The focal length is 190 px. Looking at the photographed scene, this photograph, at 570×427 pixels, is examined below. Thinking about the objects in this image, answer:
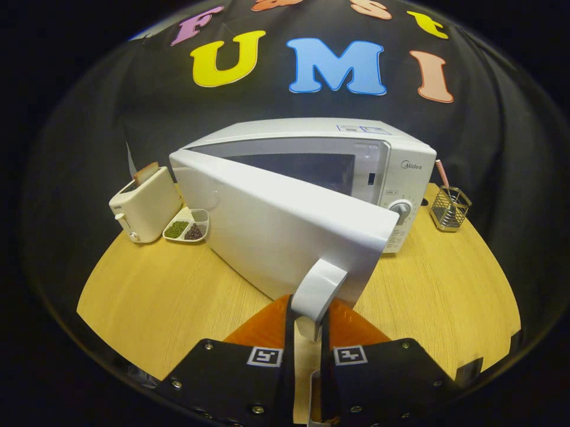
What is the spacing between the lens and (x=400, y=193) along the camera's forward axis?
0.797 feet

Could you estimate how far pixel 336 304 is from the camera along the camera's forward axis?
115 mm

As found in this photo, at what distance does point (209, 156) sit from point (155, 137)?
0.769 m

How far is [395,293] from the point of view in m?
0.270

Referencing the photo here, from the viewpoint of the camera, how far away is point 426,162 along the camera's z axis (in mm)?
202

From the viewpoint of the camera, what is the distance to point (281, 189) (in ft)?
0.440

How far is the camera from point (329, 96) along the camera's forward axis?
20.97 inches

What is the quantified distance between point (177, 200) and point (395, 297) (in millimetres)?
683

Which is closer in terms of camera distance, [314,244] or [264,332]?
[264,332]

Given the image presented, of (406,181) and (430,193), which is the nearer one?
(406,181)

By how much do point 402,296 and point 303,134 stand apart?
33.8 cm

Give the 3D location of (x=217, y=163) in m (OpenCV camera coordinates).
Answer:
(-0.073, -0.061, 0.192)

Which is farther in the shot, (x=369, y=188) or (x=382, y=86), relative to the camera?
(x=382, y=86)

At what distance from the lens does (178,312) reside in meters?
0.284

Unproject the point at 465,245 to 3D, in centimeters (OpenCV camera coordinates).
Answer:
(43.4, 8.6, 31.4)

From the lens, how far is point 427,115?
0.464m

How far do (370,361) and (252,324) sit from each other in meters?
0.069
